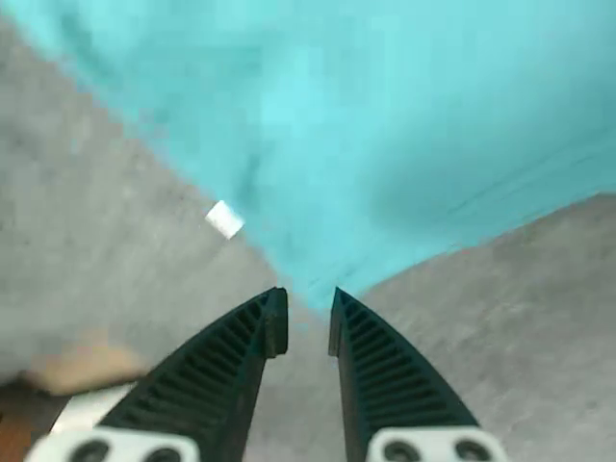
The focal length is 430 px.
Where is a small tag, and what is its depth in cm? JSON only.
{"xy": [224, 220], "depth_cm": 18.8}
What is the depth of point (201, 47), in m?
0.153
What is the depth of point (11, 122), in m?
0.173
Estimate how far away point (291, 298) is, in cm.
20.7
